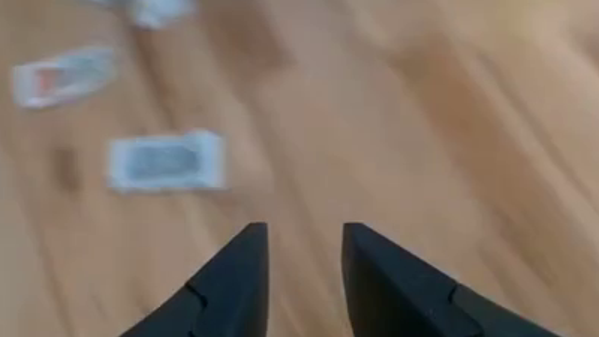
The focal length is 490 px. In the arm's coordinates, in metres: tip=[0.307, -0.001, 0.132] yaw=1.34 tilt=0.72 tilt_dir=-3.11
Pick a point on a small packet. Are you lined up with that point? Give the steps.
Small packet: pixel (54, 81)
Where the gripper would land if it went straight down: (348, 284)
Error right in the picture ≈ -0.179 m
Error up in the picture ≈ 0.127 m
Picture right, in the arm's axes = (cos(yaw), sin(yaw)) = (cos(1.34), sin(1.34)) = (0.229, 0.973)
Picture up, in the arm's axes = (-sin(yaw), cos(yaw)) = (-0.973, 0.229)
Move = error right * picture right + error up * picture up = -0.179 * (0.229, 0.973) + 0.127 * (-0.973, 0.229) = (-0.165, -0.145) m
New position = tip + move = (0.307, -0.001) + (-0.165, -0.145) = (0.142, -0.146) m
Length of the move = sqrt((-0.165)^2 + (-0.145)^2) = 0.220 m
Lined up (within 0.02 m)? 0.220 >= 0.02, so no
